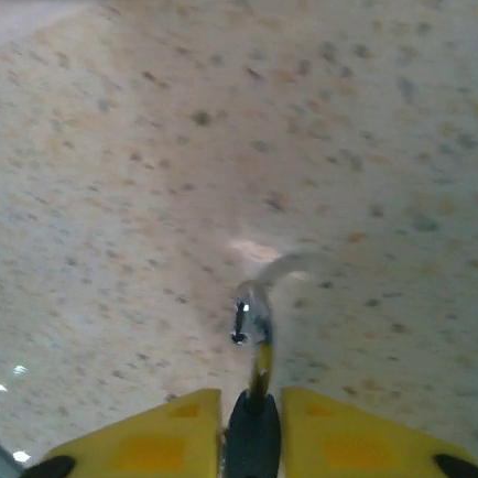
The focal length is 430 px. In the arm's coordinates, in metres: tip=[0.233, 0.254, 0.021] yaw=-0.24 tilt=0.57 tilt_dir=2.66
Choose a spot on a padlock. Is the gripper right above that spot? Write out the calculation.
Padlock: pixel (252, 434)
Going straight down, the gripper lands at: (250, 409)
Error right in the image ≈ 0.001 m
Error up in the image ≈ -0.004 m
Image right, in the arm's axes = (cos(yaw), sin(yaw)) = (cos(-0.24), sin(-0.24)) = (0.971, -0.238)
Image up, in the arm's axes = (-sin(yaw), cos(yaw)) = (0.238, 0.971)
Move = error right × image right + error up × image up = 0.001 × (0.971, -0.238) + (-0.004) × (0.238, 0.971) = (0.000, -0.004) m
Goal = tip + move = (0.233, 0.254) + (0.000, -0.004) = (0.233, 0.250) m
Length of the move = √(0.000² + (-0.004)²) = 0.004 m
Lined up (within 0.02 m)? 0.004 < 0.02, so yes
